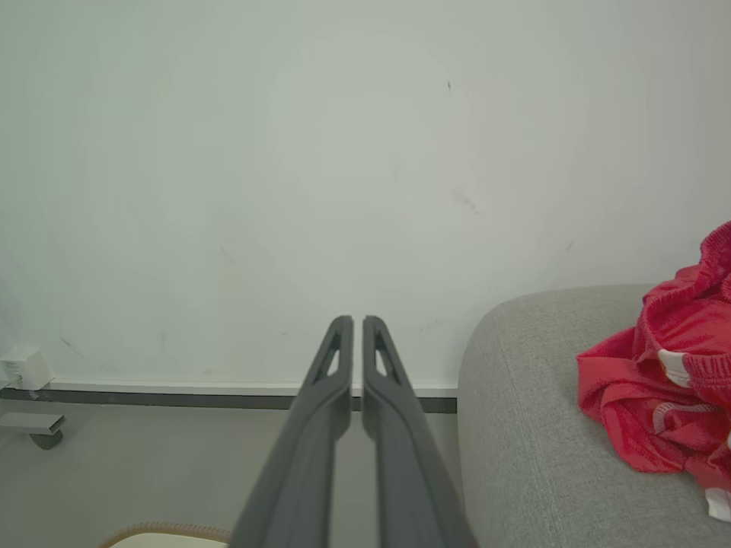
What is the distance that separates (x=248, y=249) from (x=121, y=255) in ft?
0.890

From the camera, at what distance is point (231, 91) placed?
1.890 ft

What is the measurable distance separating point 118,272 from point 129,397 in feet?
1.121

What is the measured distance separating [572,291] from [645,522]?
30.3 centimetres

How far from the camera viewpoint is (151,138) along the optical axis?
62.2cm

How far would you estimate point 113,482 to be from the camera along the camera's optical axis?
674 mm

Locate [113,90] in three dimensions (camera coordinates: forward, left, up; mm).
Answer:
(599, 405, 296)

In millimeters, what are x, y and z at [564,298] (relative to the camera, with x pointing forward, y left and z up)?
(441, -236, -30)

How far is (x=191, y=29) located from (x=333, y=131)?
9.79 inches

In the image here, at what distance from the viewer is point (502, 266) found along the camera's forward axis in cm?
62.0

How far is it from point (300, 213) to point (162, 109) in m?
0.270

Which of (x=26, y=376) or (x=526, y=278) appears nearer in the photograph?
(x=526, y=278)

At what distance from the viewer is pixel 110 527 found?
0.584 meters

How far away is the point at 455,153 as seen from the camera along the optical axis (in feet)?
1.852

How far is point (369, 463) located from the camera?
2.167 ft

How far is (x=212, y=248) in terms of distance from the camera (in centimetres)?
68.6

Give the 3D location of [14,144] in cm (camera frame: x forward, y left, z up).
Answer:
(66.3, 64.5, 23.9)

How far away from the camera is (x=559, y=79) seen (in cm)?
50.8

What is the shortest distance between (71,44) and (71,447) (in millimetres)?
795

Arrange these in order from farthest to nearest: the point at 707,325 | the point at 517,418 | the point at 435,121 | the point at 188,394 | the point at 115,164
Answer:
the point at 188,394, the point at 115,164, the point at 435,121, the point at 517,418, the point at 707,325

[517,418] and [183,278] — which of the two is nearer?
[517,418]

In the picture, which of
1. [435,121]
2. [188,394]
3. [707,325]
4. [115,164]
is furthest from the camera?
[188,394]

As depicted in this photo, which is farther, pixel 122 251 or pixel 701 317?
pixel 122 251
